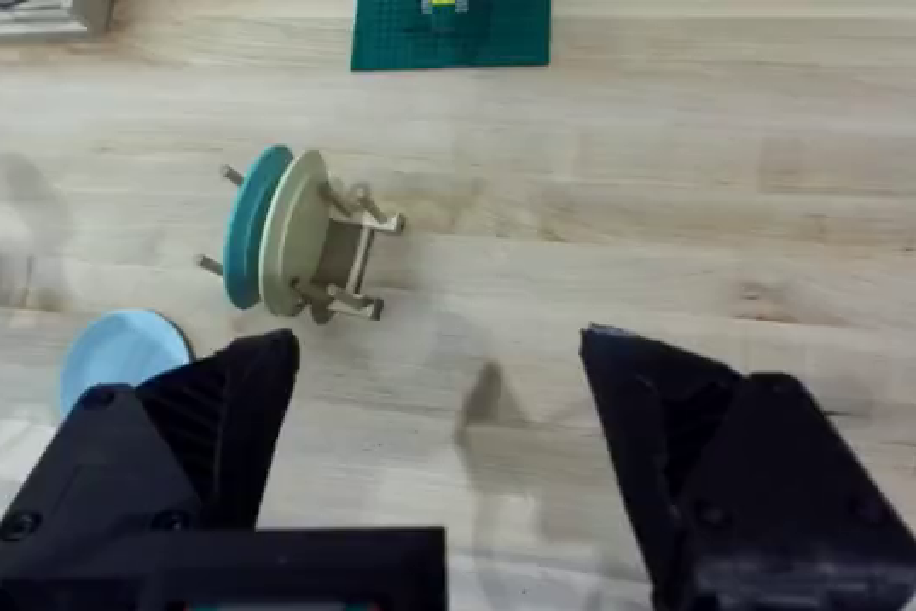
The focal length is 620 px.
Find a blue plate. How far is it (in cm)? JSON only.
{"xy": [123, 357], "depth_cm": 50.1}
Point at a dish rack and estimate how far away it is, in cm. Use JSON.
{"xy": [330, 256], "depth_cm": 48.6}
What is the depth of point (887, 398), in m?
0.402
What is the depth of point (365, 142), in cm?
50.4
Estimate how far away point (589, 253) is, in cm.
45.4
